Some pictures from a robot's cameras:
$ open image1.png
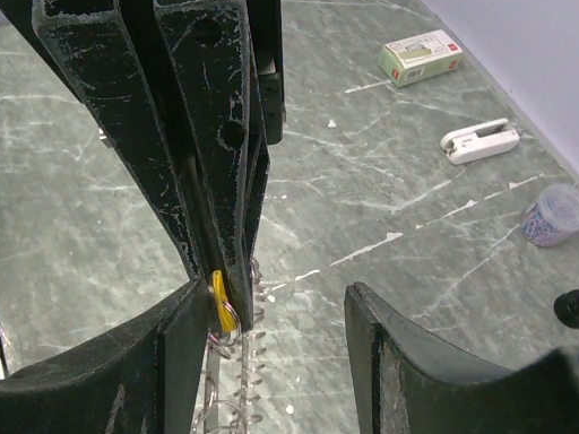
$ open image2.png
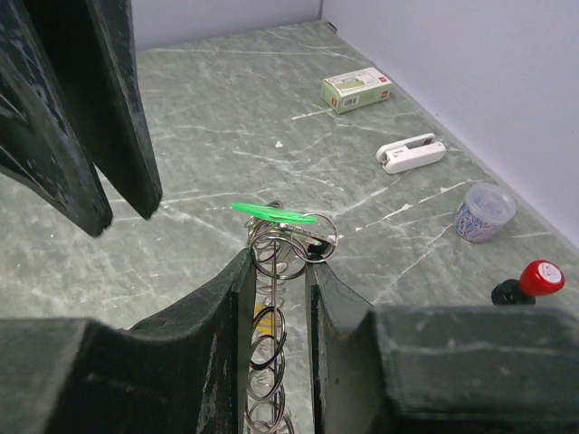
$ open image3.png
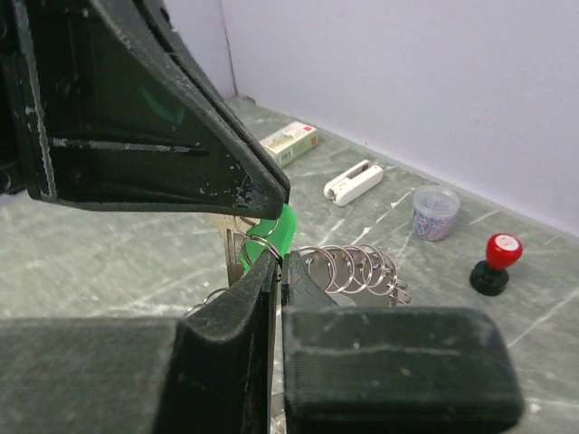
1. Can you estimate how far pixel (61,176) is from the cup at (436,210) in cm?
44.2
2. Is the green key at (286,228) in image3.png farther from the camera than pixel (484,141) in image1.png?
No.
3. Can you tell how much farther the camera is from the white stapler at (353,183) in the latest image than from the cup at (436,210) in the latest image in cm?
8.2
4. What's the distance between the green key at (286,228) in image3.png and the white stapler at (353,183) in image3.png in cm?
42.2
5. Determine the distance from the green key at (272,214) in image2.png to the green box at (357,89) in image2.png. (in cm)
50.9
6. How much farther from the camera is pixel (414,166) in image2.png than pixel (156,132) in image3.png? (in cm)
40.7
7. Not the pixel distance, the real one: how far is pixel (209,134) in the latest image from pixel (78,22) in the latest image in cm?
5.0
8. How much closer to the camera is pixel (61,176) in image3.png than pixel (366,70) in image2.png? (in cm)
50.3
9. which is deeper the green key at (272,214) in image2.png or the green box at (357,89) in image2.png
green box
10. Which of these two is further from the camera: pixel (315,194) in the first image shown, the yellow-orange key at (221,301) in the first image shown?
pixel (315,194) in the first image shown
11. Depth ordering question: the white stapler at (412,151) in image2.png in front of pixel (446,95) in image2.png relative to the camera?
Yes.
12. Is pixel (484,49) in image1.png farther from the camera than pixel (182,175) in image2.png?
Yes.
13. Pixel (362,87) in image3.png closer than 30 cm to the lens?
No.
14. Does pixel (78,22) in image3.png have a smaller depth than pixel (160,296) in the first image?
Yes.
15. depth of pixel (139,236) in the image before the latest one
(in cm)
42.1
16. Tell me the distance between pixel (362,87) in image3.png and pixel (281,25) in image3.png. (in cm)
20.6
